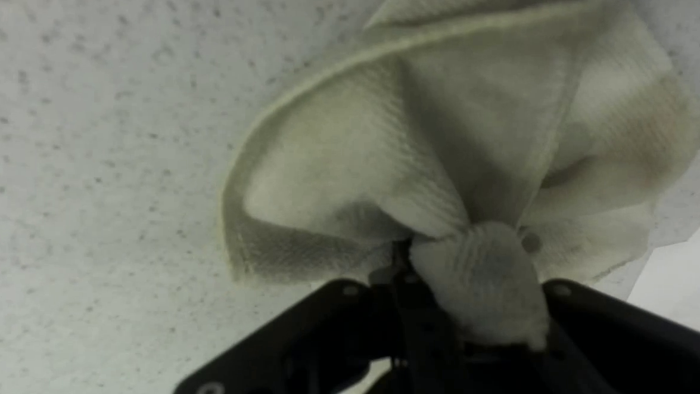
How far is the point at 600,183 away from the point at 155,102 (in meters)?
0.145

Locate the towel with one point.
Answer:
(340, 160)

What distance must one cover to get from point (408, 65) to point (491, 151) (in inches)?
1.61

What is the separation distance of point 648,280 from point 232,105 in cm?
25.6

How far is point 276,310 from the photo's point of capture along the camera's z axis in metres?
0.190

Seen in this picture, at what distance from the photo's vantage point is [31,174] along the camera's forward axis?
117mm

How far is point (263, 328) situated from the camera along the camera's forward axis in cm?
10.4

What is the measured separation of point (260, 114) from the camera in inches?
4.69

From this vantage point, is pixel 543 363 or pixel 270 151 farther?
pixel 270 151

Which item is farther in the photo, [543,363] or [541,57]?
[541,57]

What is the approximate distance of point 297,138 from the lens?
4.93 inches

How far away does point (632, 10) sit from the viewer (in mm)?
123

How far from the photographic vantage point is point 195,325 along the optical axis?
7.33 inches

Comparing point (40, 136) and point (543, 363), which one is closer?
point (543, 363)

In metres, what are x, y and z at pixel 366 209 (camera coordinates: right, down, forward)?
(0.005, 0.004, 0.138)

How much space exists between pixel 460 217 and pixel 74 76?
10.5cm

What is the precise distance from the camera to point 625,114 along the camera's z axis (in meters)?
0.143

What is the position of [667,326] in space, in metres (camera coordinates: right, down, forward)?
(0.075, 0.031, 0.105)
